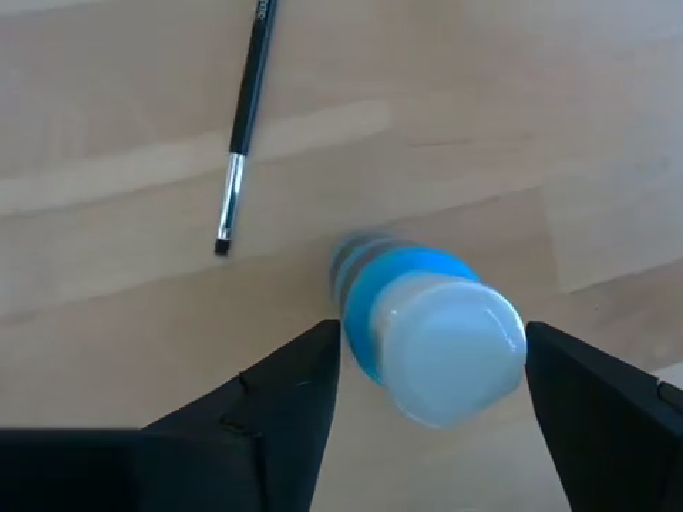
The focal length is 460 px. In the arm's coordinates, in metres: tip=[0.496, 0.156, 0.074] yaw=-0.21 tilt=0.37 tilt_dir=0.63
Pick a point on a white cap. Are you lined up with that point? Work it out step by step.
White cap: at (456, 349)
Spot straight below the gripper: (430, 340)
Gap right in the picture ~ -0.005 m, after correcting for the viewing angle (in raw pixels, the point is right of the landing spot)
Gap up in the picture ~ 0.006 m
Picture right, in the arm's axes = (cos(yaw), sin(yaw)) = (cos(-0.21), sin(-0.21)) = (0.978, -0.208)
Picture up, in the arm's axes = (-sin(yaw), cos(yaw)) = (0.208, 0.978)
Move = gap right * picture right + gap up * picture up = -0.005 * (0.978, -0.208) + 0.006 * (0.208, 0.978) = (-0.004, 0.007) m
New position = tip + move = (0.496, 0.156) + (-0.004, 0.007) = (0.492, 0.163) m
Distance to move = sqrt((-0.004)**2 + 0.007**2) = 0.008 m
Lined up (within 0.02 m)? 0.008 < 0.02, so yes
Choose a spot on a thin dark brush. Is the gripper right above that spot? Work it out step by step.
Thin dark brush: at (245, 128)
Spot straight below the gripper: (430, 340)
Gap right in the picture ~ -0.045 m
Gap up in the picture ~ 0.061 m
Picture right, in the arm's axes = (cos(yaw), sin(yaw)) = (cos(-0.21), sin(-0.21)) = (0.978, -0.208)
Picture up, in the arm's axes = (-sin(yaw), cos(yaw)) = (0.208, 0.978)
Move = gap right * picture right + gap up * picture up = -0.045 * (0.978, -0.208) + 0.061 * (0.208, 0.978) = (-0.031, 0.069) m
New position = tip + move = (0.496, 0.156) + (-0.031, 0.069) = (0.465, 0.225) m
Distance to move = sqrt((-0.031)**2 + 0.069**2) = 0.076 m
Lined up (within 0.02 m)? 0.076 >= 0.02, so no
